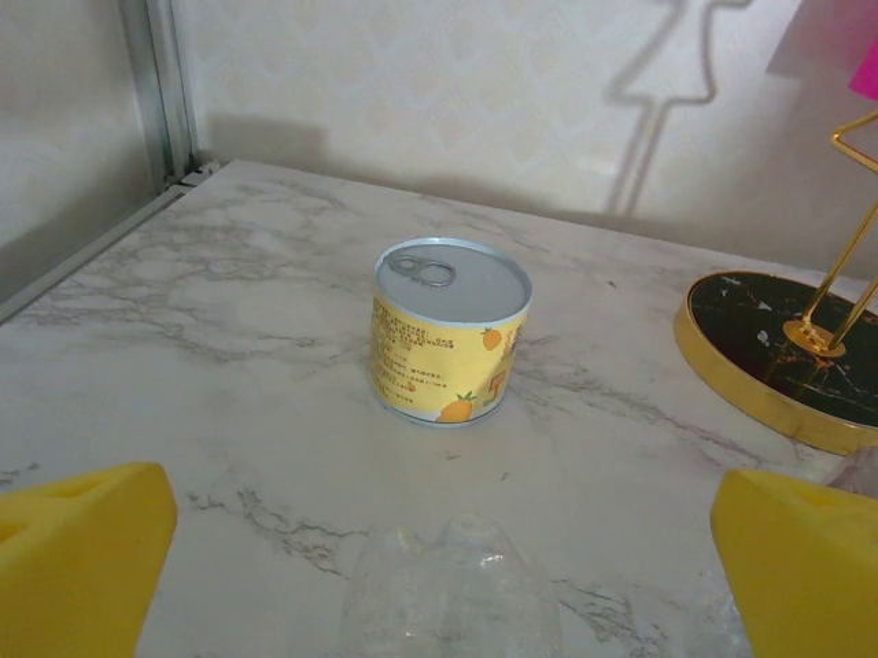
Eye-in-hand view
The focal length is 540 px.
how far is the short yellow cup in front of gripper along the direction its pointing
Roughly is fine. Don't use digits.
thirteen centimetres
